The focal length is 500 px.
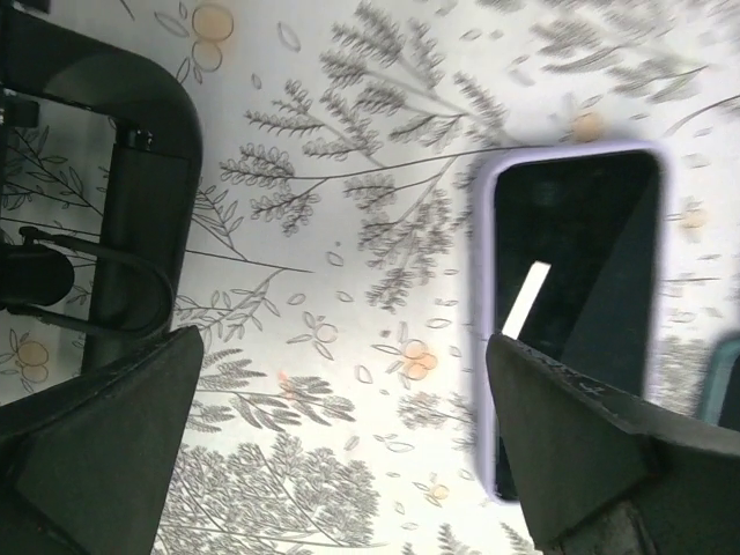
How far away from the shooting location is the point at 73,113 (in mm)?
154

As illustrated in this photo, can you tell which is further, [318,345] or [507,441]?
[318,345]

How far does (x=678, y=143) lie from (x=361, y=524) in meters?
0.20

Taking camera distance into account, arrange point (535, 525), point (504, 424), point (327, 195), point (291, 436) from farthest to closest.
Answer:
1. point (291, 436)
2. point (327, 195)
3. point (504, 424)
4. point (535, 525)

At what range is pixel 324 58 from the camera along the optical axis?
0.541 ft

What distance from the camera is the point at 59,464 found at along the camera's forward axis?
3.02 inches

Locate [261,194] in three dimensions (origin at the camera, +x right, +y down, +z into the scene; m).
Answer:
(-0.038, -0.029, 0.173)

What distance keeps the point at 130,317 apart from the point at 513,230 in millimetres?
135

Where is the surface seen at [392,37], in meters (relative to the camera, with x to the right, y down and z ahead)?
(0.007, -0.081, 0.168)

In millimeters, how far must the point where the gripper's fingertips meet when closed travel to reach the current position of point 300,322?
43

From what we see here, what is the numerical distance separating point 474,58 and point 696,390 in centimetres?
18.3

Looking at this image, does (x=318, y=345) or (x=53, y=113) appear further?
(x=318, y=345)

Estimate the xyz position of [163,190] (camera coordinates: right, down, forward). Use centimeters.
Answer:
(-6.3, -2.7, 14.9)

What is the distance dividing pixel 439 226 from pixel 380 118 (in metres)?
0.04

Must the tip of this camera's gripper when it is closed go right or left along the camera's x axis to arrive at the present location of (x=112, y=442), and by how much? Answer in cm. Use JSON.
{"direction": "left", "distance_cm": 4.1}

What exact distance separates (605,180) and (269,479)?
17.5 cm

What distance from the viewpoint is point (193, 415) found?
19.0 cm

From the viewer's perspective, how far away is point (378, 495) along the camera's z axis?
0.712 ft

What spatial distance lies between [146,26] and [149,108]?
3.5 centimetres

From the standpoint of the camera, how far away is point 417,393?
0.679 ft

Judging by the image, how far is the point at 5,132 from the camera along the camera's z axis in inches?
5.01

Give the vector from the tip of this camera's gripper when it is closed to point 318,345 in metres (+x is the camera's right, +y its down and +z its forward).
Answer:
(-0.011, 0.006, 0.044)

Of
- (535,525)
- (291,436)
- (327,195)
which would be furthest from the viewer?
(291,436)

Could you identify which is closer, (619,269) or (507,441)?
(507,441)

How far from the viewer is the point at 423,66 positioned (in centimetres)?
17.2

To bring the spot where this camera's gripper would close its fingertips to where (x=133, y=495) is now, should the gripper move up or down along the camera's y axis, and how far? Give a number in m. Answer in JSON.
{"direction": "down", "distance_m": 0.027}

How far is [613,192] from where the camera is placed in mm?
186
